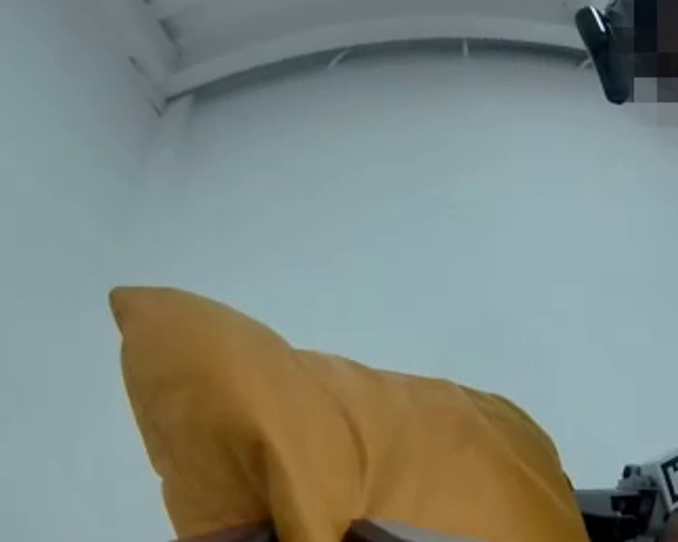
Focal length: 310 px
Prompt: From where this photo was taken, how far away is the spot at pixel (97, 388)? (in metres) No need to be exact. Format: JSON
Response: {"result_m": 0.83}

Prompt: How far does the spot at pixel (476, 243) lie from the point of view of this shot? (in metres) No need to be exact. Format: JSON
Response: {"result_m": 0.94}

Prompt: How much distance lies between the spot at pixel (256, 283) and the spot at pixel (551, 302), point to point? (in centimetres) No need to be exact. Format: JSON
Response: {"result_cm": 88}

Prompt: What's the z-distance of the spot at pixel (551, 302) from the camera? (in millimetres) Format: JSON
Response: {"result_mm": 824}

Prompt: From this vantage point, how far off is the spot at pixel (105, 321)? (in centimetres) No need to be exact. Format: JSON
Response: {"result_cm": 94}

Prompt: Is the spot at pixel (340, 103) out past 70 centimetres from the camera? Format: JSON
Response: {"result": true}

